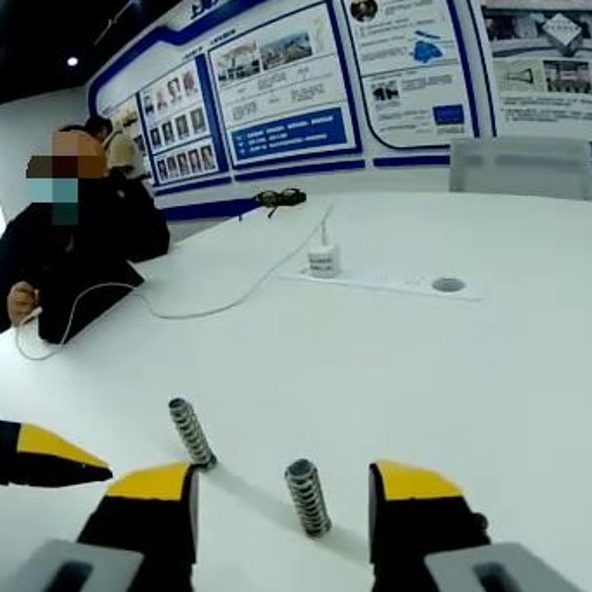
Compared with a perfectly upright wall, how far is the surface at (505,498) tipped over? 90°
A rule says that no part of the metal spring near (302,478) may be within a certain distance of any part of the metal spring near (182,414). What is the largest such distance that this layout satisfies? 3.2 inches
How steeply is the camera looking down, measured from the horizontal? 24°
